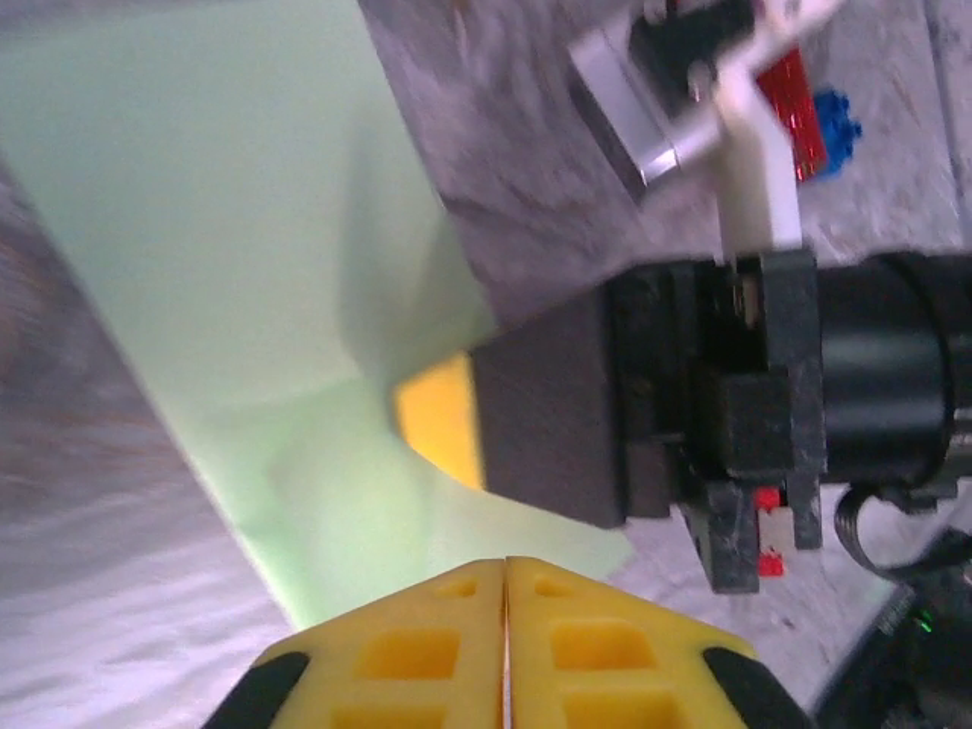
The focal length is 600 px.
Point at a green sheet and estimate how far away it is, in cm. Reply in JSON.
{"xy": [214, 158], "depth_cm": 15.0}
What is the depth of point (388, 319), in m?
0.177
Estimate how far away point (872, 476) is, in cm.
13.8
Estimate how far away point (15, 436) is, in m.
0.127
